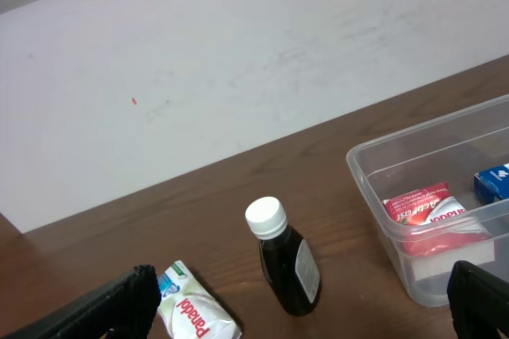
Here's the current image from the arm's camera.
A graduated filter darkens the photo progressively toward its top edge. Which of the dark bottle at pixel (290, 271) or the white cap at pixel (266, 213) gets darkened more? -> the white cap
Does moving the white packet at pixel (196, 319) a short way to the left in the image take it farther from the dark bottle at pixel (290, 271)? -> yes
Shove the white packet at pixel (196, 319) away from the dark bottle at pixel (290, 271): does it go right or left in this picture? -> left
